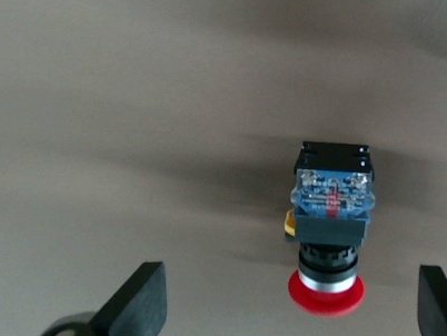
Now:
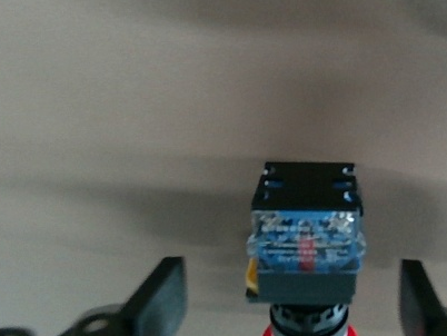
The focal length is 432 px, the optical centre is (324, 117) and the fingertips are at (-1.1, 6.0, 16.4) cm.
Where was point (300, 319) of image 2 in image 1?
[323, 256]
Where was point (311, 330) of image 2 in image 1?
[331, 265]
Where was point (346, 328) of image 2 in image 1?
[355, 271]
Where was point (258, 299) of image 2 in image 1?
[294, 239]
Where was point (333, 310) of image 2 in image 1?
[347, 252]
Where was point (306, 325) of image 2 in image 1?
[327, 261]
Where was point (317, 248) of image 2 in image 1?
[340, 200]
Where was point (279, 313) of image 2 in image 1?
[307, 251]
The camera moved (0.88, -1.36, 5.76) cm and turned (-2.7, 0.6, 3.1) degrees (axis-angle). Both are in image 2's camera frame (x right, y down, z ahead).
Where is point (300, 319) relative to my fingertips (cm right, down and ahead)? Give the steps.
Match in image 1: (323, 256)
Lens distortion: small
Corrected for the turn = (323, 256) rotated by (2.7, -0.6, -3.1) degrees = (325, 234)
Shift in y = 234 - 319 = -85 px
Pixels from centre = 234 - 117 = 117 px
Depth = (focal length · move down - pixels from centre · move ahead) / shift = (432 · (-1.36) - 117 · 5.76) / (-85) = (-587.52 - 673.92) / (-85) = -1261.44 / (-85) = 14.8 cm
Right of the camera = (x - centre x) · depth / focal length = (300 - 324) · 14.8 / 432 = -0.8 cm
Down from the camera = (y - centre y) · depth / focal length = (319 - 117) · 14.8 / 432 = 6.9 cm
Offset = (right, down, depth) - fingertips = (-0.8, 6.9, 14.8) - (-1.1, 6.0, 16.4) = (0.3, 0.9, -1.6) cm
Between the fingers? yes
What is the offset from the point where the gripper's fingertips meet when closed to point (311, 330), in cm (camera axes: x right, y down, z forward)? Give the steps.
Match in image 1: (331, 265)
Lens distortion: small
Corrected for the turn = (331, 265) rotated by (2.7, -0.6, -3.1) degrees = (334, 242)
Shift in y = 242 - 330 = -88 px
Pixels from centre = 242 - 117 = 125 px
Depth = (focal length · move down - pixels from centre · move ahead) / shift = (432 · (-1.36) - 125 · 5.76) / (-88) = (-587.52 - 720) / (-88) = -1307.52 / (-88) = 14.9 cm
Right of the camera = (x - centre x) · depth / focal length = (311 - 324) · 14.9 / 432 = -0.4 cm
Down from the camera = (y - centre y) · depth / focal length = (330 - 117) · 14.9 / 432 = 7.3 cm
Offset = (right, down, depth) - fingertips = (-0.4, 7.3, 14.9) - (-1.1, 6.0, 16.4) = (0.7, 1.3, -1.5) cm
Between the fingers? maybe
